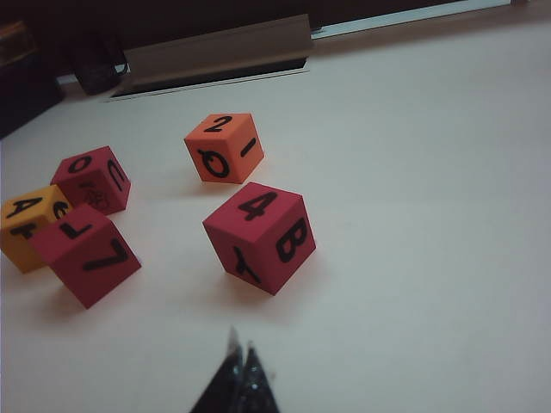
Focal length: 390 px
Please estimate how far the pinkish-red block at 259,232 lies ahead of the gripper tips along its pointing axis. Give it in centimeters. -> 13.6 centimetres
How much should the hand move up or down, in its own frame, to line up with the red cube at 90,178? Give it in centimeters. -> 9.4 centimetres down
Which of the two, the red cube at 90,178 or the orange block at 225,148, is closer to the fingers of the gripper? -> the orange block
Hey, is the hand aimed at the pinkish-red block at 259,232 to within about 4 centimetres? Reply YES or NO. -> NO
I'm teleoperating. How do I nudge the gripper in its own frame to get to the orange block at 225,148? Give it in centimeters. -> 4.9 centimetres to the left, then 6.4 centimetres down, then 27.6 centimetres forward
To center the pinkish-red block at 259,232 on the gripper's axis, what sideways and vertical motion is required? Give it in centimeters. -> 0.7 centimetres to the left, then 6.0 centimetres down
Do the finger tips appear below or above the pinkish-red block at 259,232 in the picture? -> below
